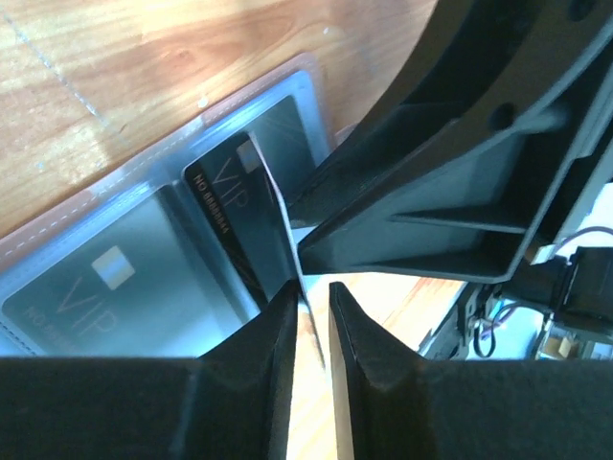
Prompt: Which lies at a shorter distance from the camera: the spot at pixel <384, 363> or the spot at pixel <173, 333>? Answer in a sentence.
Response: The spot at pixel <384, 363> is nearer.

Prompt: depth of the spot at pixel <423, 103> relative to the spot at pixel <150, 85>, how much more
(Unit: inches) Round it. Tell me briefly.
Response: About 1 inch further away.

Prompt: Quick one: depth of the spot at pixel <31, 264>? (Unit: inches) Round it. Tell me briefly.
Response: Roughly 4 inches from the viewpoint.

Prompt: What distance is the spot at pixel <149, 157> from the camera at? (Unit: inches) Round it. Tell me briefly.
Response: Roughly 5 inches.

